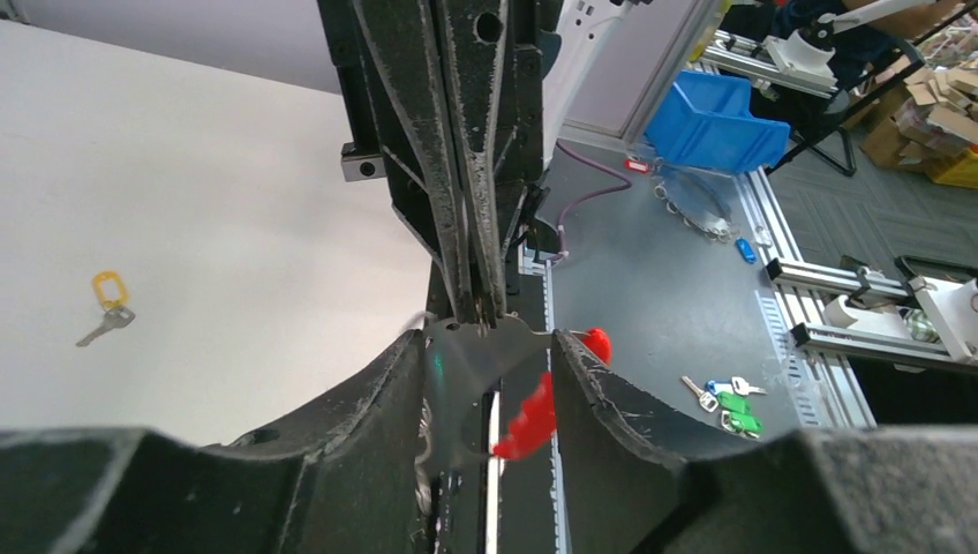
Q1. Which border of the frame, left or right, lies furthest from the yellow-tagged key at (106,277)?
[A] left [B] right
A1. [B]

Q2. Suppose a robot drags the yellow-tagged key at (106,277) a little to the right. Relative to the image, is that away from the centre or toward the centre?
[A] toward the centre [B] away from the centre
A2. [A]

